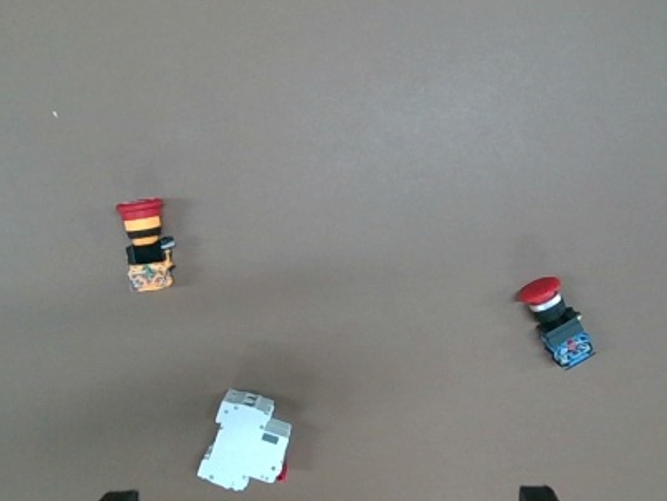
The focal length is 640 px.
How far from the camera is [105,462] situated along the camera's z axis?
0.600 meters

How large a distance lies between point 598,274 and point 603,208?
2.40 inches

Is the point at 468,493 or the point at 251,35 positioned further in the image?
the point at 468,493

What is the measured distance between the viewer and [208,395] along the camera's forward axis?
59.3 centimetres

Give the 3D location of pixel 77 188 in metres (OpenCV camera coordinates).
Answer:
(-0.224, -0.054, 0.576)

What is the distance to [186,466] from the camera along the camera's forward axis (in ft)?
1.968

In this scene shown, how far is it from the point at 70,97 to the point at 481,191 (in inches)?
14.48

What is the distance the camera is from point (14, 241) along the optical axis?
0.581 metres

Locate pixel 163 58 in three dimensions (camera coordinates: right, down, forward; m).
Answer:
(-0.145, -0.164, 0.564)

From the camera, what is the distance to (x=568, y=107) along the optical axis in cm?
56.1

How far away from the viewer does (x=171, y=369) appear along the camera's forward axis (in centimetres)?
59.1

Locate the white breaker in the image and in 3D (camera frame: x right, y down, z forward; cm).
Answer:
(244, 443), at (-7.7, 16.9, 56.0)

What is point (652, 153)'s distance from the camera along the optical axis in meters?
0.563

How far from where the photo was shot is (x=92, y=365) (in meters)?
0.591

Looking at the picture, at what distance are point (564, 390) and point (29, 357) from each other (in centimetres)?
49.3

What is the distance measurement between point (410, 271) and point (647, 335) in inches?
9.13

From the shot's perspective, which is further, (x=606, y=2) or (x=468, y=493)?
(x=468, y=493)
